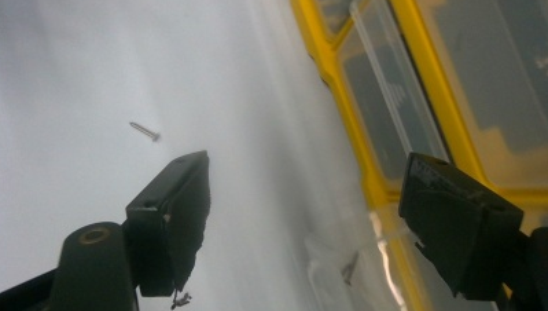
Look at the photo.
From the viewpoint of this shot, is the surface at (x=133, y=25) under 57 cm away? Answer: yes
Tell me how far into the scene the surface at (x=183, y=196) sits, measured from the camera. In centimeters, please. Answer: 7.8
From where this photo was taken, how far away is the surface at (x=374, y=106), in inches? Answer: 7.6
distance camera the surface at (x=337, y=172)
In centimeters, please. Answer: 24.7
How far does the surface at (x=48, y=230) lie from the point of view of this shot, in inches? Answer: 8.4
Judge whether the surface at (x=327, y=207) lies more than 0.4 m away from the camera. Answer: no
